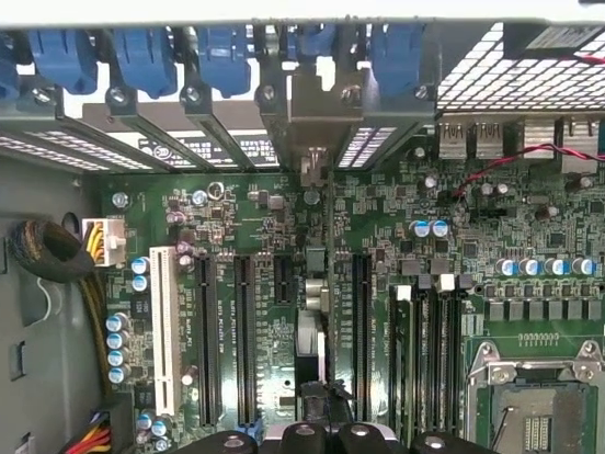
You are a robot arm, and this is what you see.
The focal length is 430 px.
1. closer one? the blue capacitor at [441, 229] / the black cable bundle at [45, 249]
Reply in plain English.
Of the blue capacitor at [441, 229] and the black cable bundle at [45, 249], the shallower in depth is the black cable bundle.
